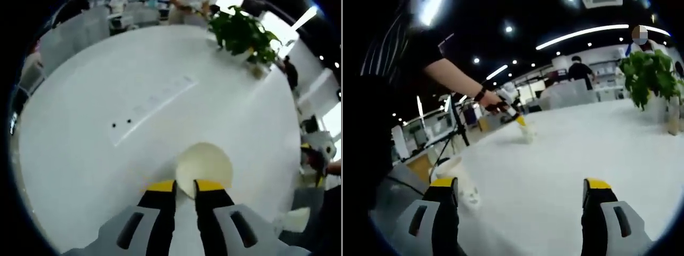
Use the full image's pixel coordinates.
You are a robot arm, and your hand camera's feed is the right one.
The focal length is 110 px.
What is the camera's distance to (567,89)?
1050mm

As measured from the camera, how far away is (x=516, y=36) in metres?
2.507

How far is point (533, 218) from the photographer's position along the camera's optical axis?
0.143 meters

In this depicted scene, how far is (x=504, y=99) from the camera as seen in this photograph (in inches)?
18.17

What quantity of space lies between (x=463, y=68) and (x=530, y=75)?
3444 mm

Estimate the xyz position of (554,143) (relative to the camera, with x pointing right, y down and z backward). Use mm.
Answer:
(129, 49, -401)

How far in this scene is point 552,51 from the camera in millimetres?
3918

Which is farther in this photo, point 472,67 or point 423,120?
point 423,120

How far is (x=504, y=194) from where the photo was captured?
0.729ft

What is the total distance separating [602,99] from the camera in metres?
2.055

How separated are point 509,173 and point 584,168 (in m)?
0.201

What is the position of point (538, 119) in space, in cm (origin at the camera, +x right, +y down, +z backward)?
(15.9, -8.7, -90.4)

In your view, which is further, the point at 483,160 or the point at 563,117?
the point at 563,117

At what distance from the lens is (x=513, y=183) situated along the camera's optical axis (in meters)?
0.256

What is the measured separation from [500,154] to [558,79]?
9.623ft

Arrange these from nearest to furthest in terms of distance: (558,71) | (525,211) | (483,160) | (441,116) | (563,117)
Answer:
(525,211) → (483,160) → (563,117) → (558,71) → (441,116)

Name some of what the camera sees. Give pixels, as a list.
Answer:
- plant (649,75)

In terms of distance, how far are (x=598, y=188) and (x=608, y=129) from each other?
382 mm
